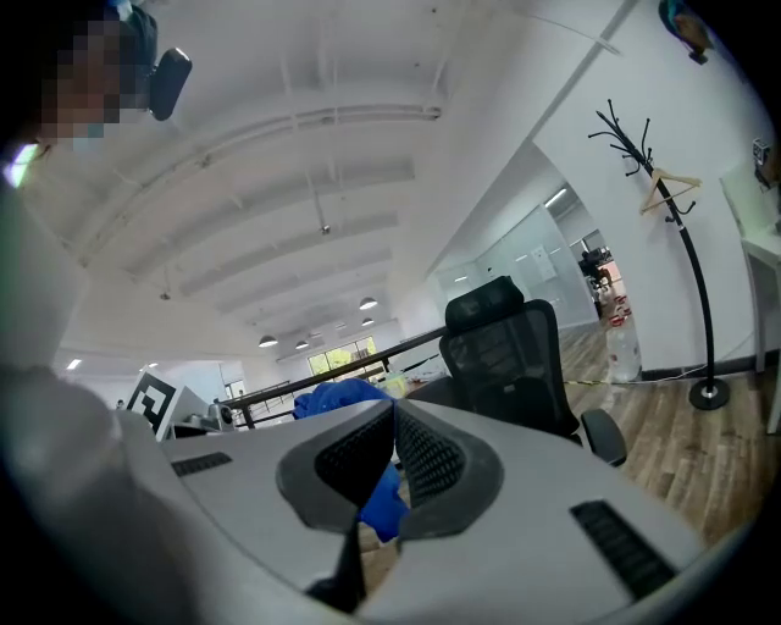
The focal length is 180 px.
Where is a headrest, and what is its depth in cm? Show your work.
Pixel: (494, 300)
Endpoints: (445, 325), (519, 289)
Apparent span = sqrt((519 - 445)^2 + (325 - 289)^2) = 82 px
True span: about 34.8 cm
Depth = focal length * true span / apparent span = 180 * 34.8 / 82 = 76.4 cm
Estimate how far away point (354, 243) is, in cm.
418.0
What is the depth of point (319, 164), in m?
2.136
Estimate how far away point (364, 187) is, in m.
2.724
